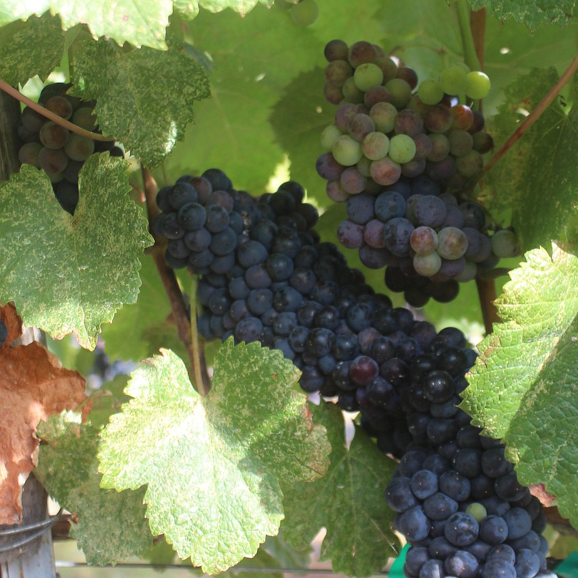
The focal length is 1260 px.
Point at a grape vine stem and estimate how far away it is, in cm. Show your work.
Location: (175, 293)
Endpoints: (140, 167), (204, 392)
Size in the image = √((204 − 140)² + (392 − 167)²) = 234 px
True size ≈ 10.6 cm
Depth = focal length × true size / size in the image = 1260 × 10.6 / 234 = 57.1 cm
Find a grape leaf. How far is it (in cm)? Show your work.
Location: (214, 451)
Endpoints: (150, 521), (290, 363)
Size in the image = √((290 − 150)² + (521 − 363)²) = 211 px
True size ≈ 8.3 cm
Depth = focal length × true size / size in the image = 1260 × 8.3 / 211 = 49.6 cm
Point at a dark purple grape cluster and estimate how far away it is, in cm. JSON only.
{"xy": [472, 553], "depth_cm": 49.1}
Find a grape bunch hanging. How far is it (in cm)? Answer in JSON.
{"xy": [407, 425], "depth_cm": 54.0}
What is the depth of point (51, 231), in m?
0.490
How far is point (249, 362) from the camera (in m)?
0.504
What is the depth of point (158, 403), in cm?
49.2
